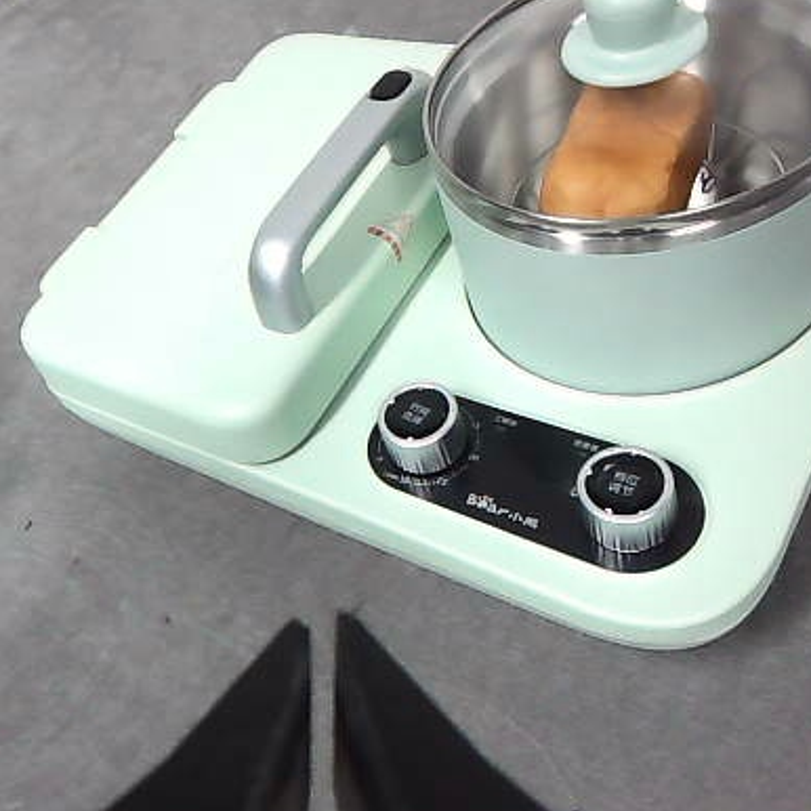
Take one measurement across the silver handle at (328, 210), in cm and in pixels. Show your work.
True size ≈ 13.4 cm
Opposite edges: (259, 311), (422, 74)
Size in pixels = sqrt((422 - 259)^2 + (311 - 74)^2) = 288 px
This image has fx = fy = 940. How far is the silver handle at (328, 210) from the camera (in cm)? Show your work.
Depth = focal length * true size / size in pixels = 940 * 13.4 / 288 = 43.7 cm
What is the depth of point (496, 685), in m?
0.38
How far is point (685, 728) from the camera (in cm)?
35.3
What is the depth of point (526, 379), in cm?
40.1
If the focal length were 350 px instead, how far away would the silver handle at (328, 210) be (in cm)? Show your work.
Depth = focal length * true size / size in pixels = 350 * 13.4 / 288 = 16.3 cm
